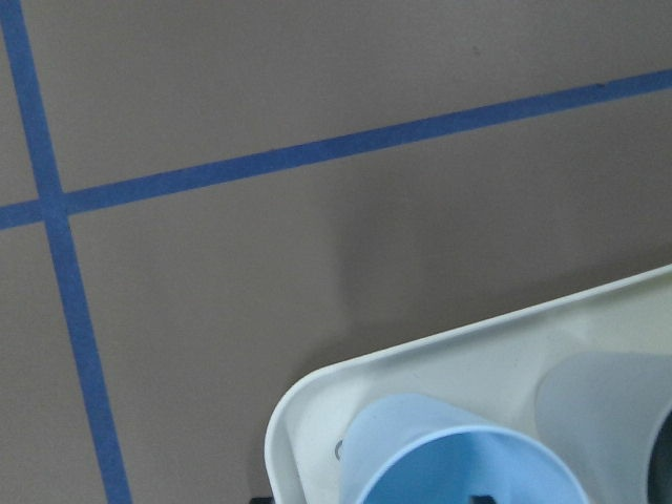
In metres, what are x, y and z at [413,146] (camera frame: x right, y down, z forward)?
(0.036, -0.052, 0.232)

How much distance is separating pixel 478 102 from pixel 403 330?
11.6 cm

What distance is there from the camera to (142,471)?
0.692 ft

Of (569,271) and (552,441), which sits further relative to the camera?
(569,271)

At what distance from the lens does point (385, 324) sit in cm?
22.7

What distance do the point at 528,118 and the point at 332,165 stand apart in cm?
10.1

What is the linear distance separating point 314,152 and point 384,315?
0.270 feet

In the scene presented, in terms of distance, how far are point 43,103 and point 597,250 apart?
267mm

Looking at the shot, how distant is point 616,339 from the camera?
23.8 centimetres

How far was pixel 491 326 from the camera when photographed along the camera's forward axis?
22.9 centimetres

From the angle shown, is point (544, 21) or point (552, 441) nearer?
point (552, 441)

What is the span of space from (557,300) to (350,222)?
103 mm

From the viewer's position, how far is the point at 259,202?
22.3 cm

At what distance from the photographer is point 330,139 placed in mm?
228

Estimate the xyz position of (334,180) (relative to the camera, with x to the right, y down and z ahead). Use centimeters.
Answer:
(-0.1, -3.5, 22.7)

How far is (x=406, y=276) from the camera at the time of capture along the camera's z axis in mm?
229

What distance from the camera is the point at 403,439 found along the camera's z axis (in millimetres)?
160

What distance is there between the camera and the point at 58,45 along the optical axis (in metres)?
0.216

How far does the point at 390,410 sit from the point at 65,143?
0.183 meters

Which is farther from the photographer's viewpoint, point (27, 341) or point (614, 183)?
point (614, 183)

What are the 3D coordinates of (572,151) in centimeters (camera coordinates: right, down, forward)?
(11.7, -5.1, 24.2)
